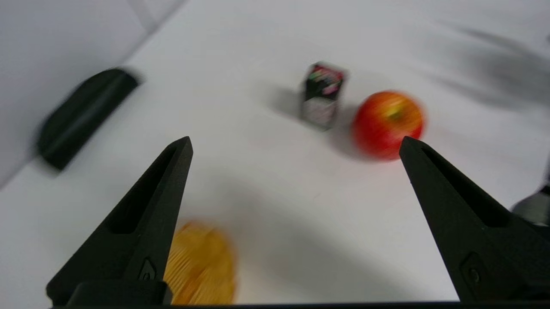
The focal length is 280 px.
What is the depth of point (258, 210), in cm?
34.1
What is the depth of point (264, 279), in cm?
30.9
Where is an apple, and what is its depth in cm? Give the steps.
Location: (388, 120)
Endpoints: (375, 157), (401, 92)
Span in pixels = sqrt((401 - 375)^2 + (157 - 92)^2) = 70 px
Actual span: about 7.8 cm
Depth = focal length * actual span / span in pixels = 280 * 7.8 / 70 = 31.2 cm
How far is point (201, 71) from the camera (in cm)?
43.8
